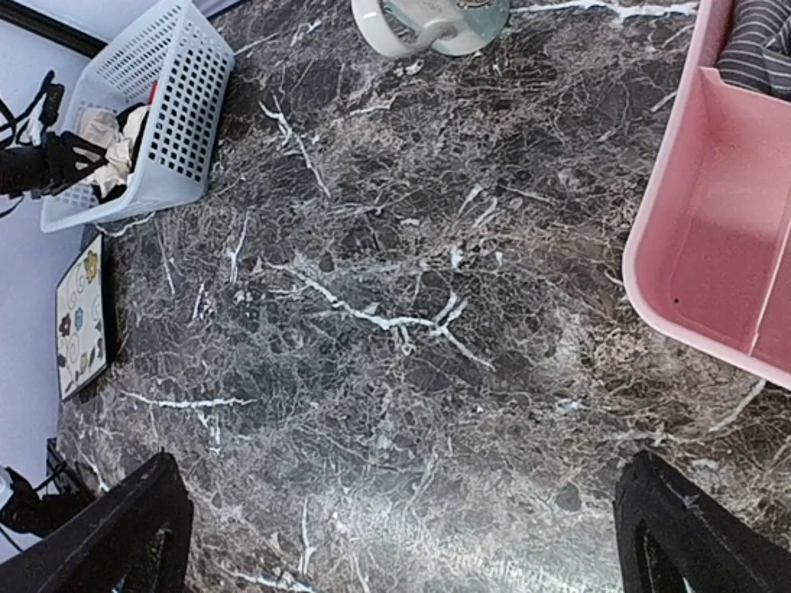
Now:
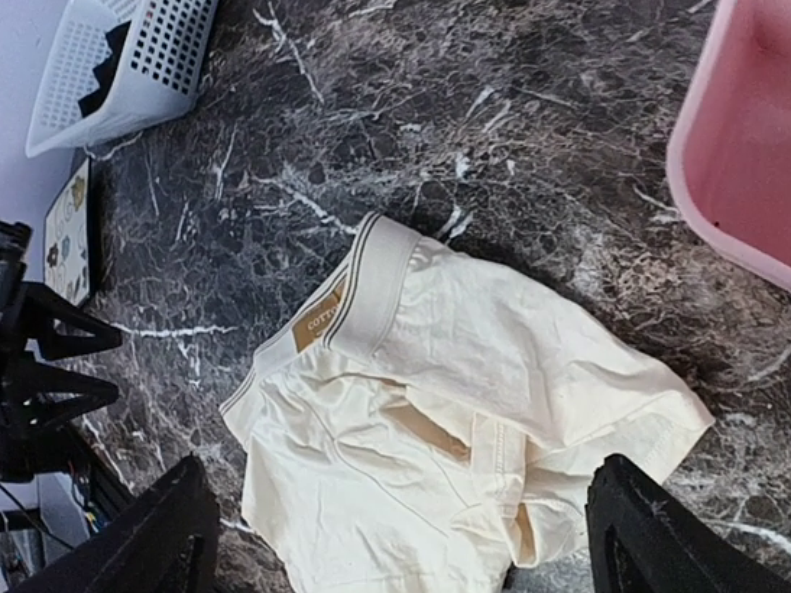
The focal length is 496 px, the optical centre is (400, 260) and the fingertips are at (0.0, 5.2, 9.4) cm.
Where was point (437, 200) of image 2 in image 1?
[435, 287]
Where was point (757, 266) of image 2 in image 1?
[699, 346]
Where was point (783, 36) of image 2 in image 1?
[729, 132]
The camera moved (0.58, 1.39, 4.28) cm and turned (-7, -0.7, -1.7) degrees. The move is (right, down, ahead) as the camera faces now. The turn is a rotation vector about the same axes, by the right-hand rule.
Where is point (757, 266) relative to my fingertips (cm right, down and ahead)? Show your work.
Match in image 1: (699, 346)
Lens distortion: too large to triangulate
Depth by eye ≈ 12.3 cm
Right of the camera ≈ 10.8 cm
Down from the camera ≈ 0.2 cm
Offset = (right, down, depth) - fingertips = (10.8, 0.2, 12.3) - (0.0, 5.2, 9.4) = (10.8, -5.0, 2.9) cm
Would closing now pinch that exact spot? no
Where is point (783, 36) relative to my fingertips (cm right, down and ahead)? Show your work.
Match in image 1: (729, 132)
Lens distortion: too large to triangulate
Depth by eye ≈ 16.2 cm
Right of the camera ≈ 17.3 cm
Down from the camera ≈ -10.1 cm
Offset = (right, down, depth) - fingertips = (17.3, -10.1, 16.2) - (0.0, 5.2, 9.4) = (17.3, -15.3, 6.8) cm
Would closing now pinch that exact spot? no
